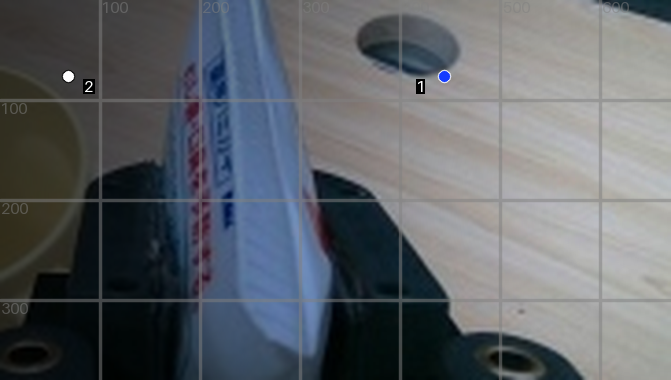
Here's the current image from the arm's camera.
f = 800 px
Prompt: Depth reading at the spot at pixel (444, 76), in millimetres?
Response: 399 mm

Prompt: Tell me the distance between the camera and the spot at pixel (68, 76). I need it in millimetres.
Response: 367 mm

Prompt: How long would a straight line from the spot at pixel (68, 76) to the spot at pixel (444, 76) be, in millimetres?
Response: 178 mm

